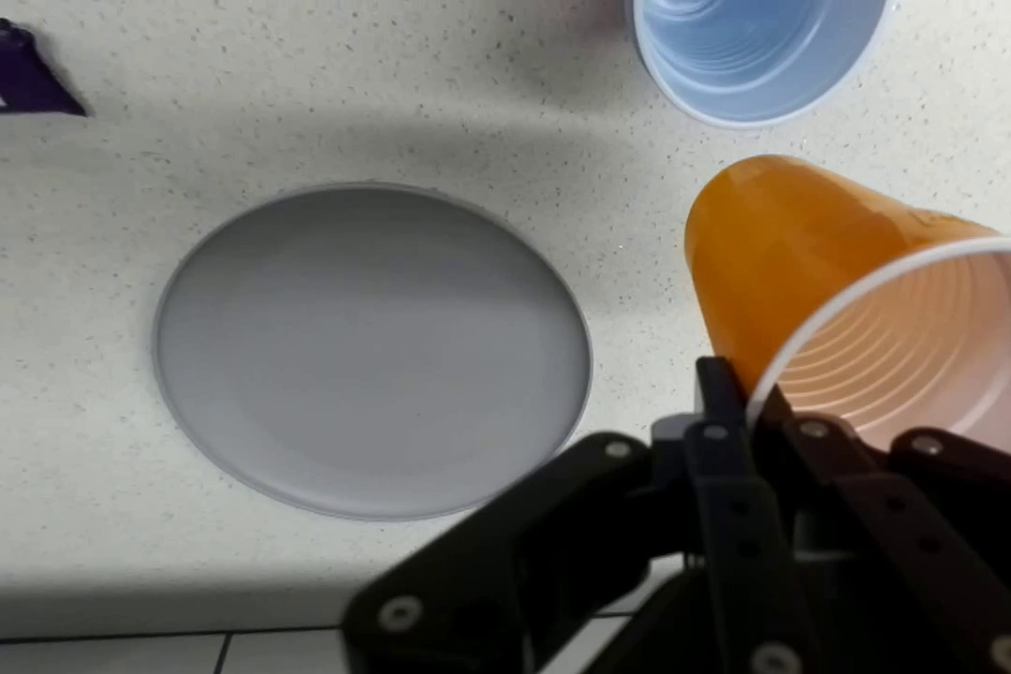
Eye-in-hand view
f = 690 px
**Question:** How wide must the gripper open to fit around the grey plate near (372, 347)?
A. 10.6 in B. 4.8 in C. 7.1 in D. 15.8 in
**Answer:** A

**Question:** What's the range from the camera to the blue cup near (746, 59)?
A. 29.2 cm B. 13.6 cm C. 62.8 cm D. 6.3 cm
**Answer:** A

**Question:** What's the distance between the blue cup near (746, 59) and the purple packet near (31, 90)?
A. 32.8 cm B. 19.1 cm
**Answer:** A

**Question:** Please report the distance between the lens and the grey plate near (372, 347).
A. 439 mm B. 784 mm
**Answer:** A

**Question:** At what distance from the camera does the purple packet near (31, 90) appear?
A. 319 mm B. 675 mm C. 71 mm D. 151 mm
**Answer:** A

